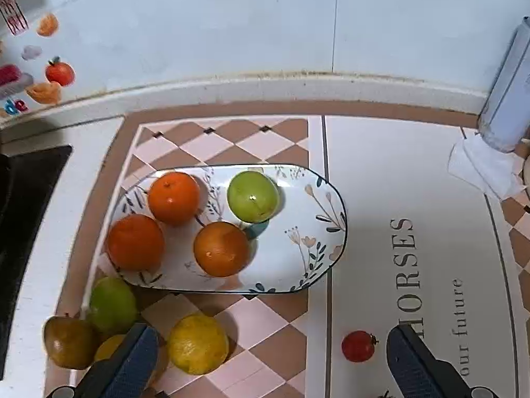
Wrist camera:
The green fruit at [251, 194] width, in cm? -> Around 5.4 centimeters across.
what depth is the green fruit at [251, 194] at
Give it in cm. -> It's about 33.1 centimeters away.
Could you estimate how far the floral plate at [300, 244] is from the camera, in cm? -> Somewhere near 35.1 centimeters.
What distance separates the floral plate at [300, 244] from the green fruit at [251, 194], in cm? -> About 7.6 centimeters, straight-line.
